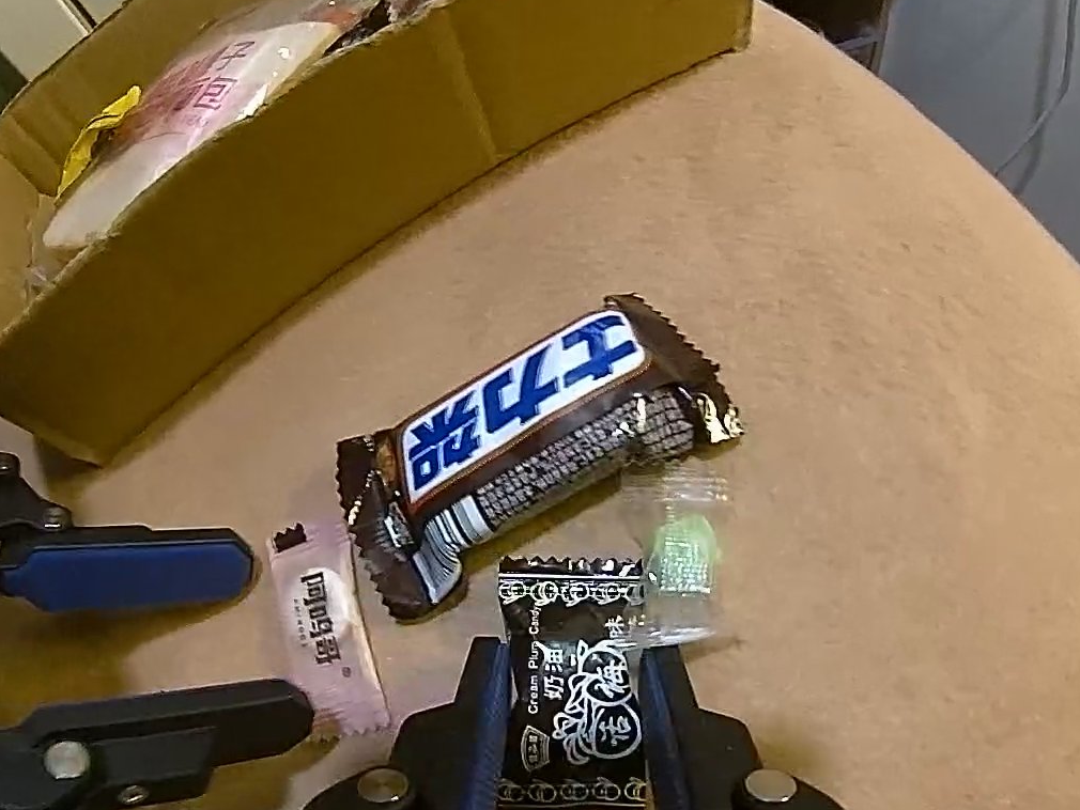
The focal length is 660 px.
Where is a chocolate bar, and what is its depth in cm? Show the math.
Pixel: (613, 390)
Opposite edges: (356, 542), (702, 354)
Size in pixels = √((702 − 356)² + (542 − 354)²) = 394 px
Physical size ≈ 8.0 cm
Distance = focal length × physical size ÷ size in pixels = 660 × 8.0 ÷ 394 = 13.4 cm
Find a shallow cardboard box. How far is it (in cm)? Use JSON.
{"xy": [399, 121], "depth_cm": 13.3}
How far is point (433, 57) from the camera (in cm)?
12.2
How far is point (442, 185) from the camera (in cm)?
16.0
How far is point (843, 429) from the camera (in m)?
0.13
